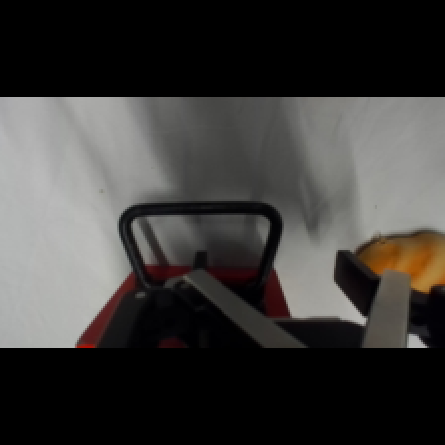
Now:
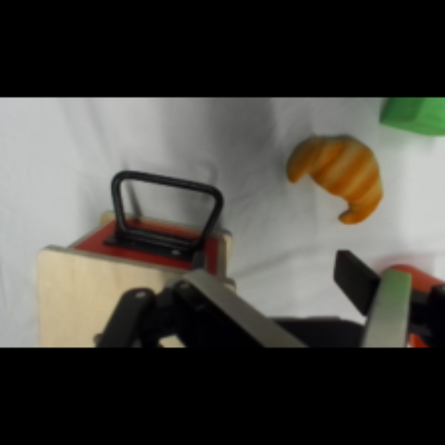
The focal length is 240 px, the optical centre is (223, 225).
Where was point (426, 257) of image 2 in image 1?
out of view
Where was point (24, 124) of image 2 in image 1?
[25, 271]
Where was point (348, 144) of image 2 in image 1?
[438, 246]
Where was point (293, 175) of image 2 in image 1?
hidden
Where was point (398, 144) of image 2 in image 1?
out of view
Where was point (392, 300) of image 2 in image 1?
on the gripper
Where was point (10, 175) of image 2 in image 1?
[23, 320]
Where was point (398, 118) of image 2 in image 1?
out of view
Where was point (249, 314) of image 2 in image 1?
on the gripper
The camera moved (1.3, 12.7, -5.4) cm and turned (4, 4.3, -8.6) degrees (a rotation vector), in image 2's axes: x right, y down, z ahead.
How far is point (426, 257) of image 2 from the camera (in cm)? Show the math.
Match in image 1: out of view, so can't triangulate
Estimated depth ≈ 28.7 cm
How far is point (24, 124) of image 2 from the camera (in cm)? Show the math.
Match in image 1: (25, 271)
Lens distortion: small
Corrected for the turn = (25, 271) rotated by (-4, -4.3, 8.6) degrees = (-17, 258)
Shift in y = 258 - 124 = 134 px
Pixels from centre = 258 - 225 = 33 px
Depth = (focal length · move down - pixels from centre · move ahead) / shift = (240 · 12.7 - 33 · (-5.4)) / 134 = (3048 - (-178.2)) / 134 = 3226.2 / 134 = 24.1 cm
